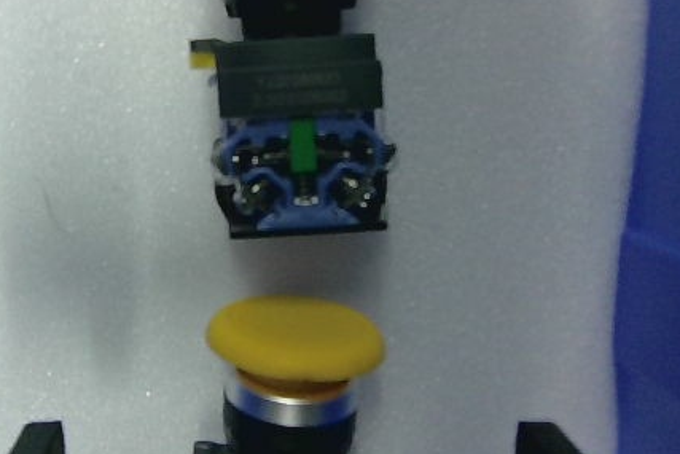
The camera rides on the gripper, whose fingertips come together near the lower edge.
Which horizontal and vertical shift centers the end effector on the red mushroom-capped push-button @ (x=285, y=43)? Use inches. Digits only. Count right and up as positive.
-0.1, 3.3

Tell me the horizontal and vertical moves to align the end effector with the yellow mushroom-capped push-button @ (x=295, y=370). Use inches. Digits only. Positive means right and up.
0.0, 0.7

